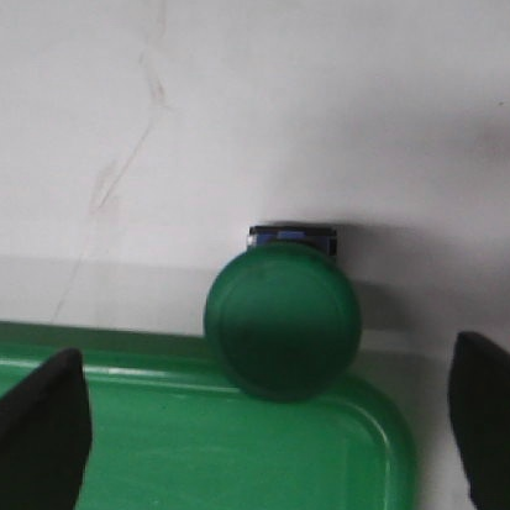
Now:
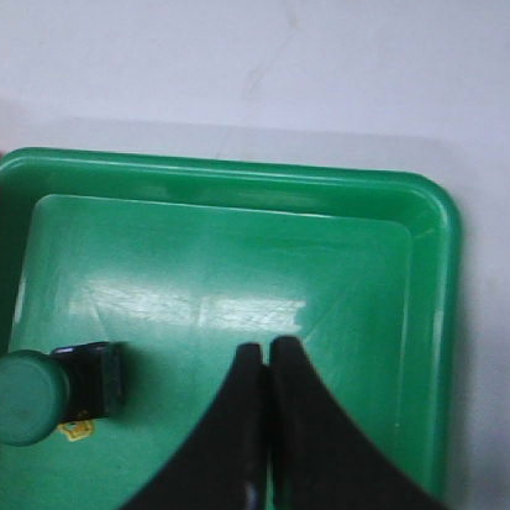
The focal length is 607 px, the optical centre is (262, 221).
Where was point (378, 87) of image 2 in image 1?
[291, 200]
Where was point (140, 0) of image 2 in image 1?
out of view
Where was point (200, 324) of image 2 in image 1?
out of view
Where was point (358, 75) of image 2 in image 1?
[261, 182]
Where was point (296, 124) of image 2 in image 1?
[173, 258]
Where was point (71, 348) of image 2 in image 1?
out of view
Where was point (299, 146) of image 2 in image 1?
[178, 293]
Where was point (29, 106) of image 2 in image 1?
out of view
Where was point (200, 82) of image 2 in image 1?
[24, 191]
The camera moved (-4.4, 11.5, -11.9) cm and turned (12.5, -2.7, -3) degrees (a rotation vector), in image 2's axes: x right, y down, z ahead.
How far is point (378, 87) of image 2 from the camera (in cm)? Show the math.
Same point in image 1: (291, 200)
Lens distortion: small
Corrected for the turn = (291, 200) rotated by (-12.5, 2.7, 3) degrees = (318, 336)
Disparity in y = 336 - 87 = 249 px
Pixels from centre = 336 - 221 = 115 px
Depth = (focal length · move down - pixels from centre · move ahead) / disparity = (607 · 11.5 - 115 · (-11.9)) / 249 = (6980.5 - (-1368.5)) / 249 = 8349 / 249 = 33.5 cm
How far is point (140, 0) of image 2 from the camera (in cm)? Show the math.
Same point in image 1: out of view, so can't triangulate
Estimated depth ≈ 36.6 cm
